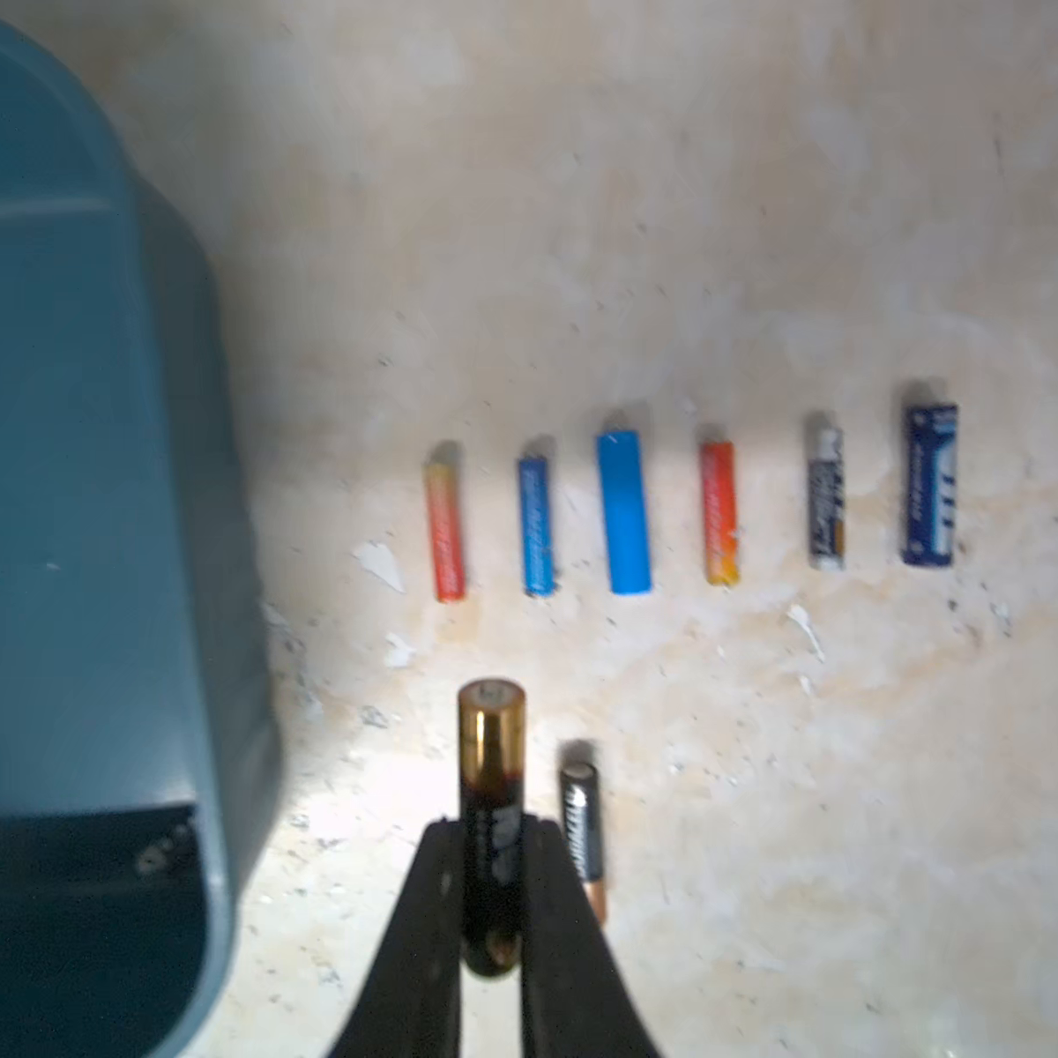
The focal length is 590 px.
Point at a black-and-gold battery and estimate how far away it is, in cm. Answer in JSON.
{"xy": [492, 699], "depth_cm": 8.6}
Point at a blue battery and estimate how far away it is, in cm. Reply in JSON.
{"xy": [934, 420], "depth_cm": 18.2}
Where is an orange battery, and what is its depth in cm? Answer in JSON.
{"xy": [716, 453], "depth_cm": 18.7}
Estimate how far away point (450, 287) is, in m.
0.194
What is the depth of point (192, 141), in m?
0.193
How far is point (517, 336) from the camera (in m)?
0.194
